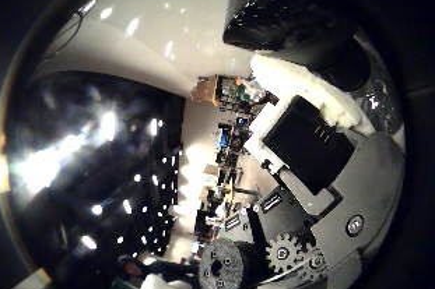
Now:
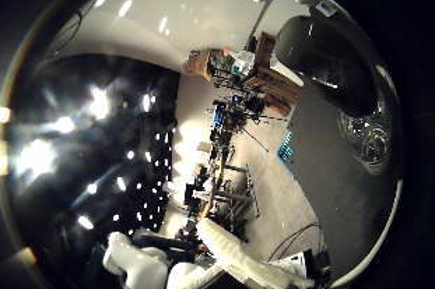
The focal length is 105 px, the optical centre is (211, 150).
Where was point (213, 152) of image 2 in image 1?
[221, 175]
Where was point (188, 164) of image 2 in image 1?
[194, 187]
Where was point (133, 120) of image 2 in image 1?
[140, 141]
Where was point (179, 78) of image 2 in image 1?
[184, 103]
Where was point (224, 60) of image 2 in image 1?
[236, 89]
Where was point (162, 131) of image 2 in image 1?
[169, 155]
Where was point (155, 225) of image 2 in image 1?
[160, 249]
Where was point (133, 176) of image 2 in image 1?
[139, 198]
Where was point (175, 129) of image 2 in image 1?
[181, 152]
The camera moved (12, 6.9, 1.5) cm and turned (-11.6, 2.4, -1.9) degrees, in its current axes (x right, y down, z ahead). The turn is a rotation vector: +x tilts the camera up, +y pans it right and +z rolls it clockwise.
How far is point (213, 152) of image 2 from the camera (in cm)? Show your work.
Match in image 1: (221, 175)
Lens distortion: small
Without the rotation = (221, 175) rotated by (11.6, -2.4, 1.9) degrees = (216, 153)
Disparity in x = 216 − 213 = 3 px, too small to triangulate
Estimated depth ≈ 434.5 cm
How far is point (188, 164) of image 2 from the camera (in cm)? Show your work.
Match in image 1: (194, 187)
Lens distortion: small
Without the rotation = (194, 187) rotated by (11.6, -2.4, 1.9) degrees = (190, 164)
Disparity in x = 190 − 188 = 2 px, too small to triangulate
Estimated depth ≈ 636.1 cm
